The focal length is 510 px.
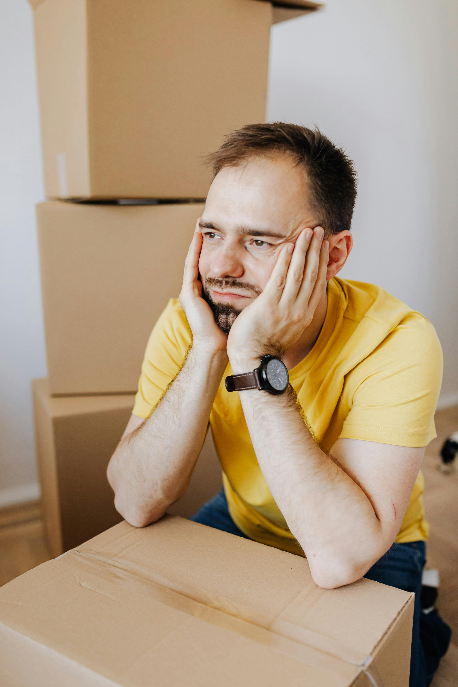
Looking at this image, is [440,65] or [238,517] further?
[440,65]

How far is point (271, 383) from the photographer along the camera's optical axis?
0.76 meters

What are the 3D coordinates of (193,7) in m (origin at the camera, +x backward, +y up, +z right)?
(-1.09, 0.72, -0.08)

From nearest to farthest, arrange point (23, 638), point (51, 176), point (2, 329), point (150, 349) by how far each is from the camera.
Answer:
point (23, 638), point (150, 349), point (51, 176), point (2, 329)

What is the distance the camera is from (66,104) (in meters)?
1.13

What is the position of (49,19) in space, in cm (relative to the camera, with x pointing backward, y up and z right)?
(-116, 73, -41)

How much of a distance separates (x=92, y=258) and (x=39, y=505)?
100 cm

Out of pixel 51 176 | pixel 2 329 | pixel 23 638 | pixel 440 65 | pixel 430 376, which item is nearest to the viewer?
pixel 23 638

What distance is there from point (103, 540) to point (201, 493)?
740mm

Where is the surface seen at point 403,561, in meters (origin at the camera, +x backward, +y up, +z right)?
(-0.97, -0.42, 0.33)

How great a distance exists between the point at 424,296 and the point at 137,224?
1.87 meters

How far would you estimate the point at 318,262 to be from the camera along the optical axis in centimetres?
84

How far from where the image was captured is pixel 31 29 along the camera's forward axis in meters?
1.50

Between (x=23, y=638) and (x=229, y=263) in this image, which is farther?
(x=229, y=263)

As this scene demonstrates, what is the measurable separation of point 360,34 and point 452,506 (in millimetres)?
1865

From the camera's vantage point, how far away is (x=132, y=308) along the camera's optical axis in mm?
1265

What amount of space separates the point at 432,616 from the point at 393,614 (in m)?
0.75

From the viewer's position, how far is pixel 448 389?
2861 millimetres

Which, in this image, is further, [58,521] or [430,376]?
[58,521]

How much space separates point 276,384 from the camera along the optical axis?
76 cm

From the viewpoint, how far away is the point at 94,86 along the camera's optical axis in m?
1.05

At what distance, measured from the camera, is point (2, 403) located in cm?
170

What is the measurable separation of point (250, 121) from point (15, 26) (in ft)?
2.68
